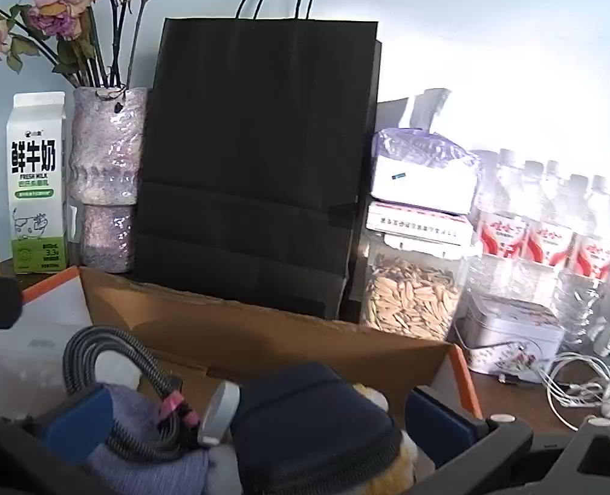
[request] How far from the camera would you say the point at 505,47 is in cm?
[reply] 47 centimeters
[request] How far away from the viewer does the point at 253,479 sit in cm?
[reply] 16 centimeters
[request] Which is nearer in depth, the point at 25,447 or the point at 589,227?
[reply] the point at 25,447
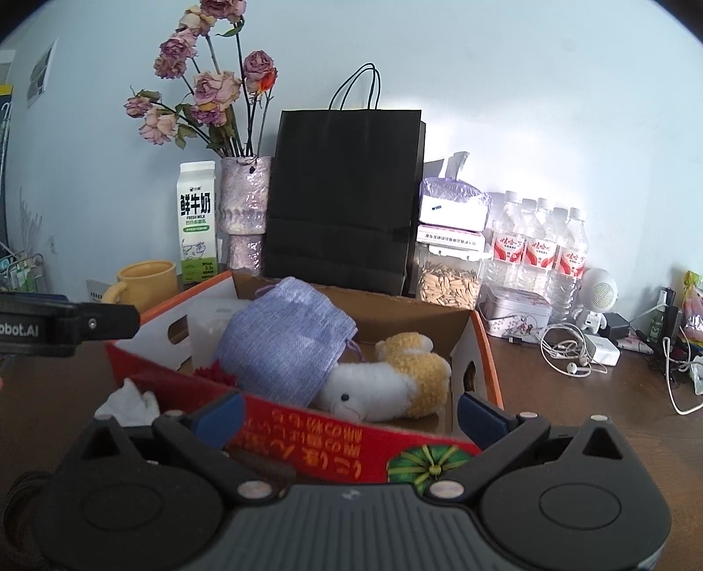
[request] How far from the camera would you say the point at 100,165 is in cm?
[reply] 79 centimeters
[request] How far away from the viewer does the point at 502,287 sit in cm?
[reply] 51 centimeters
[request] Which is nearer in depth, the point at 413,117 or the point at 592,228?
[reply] the point at 413,117
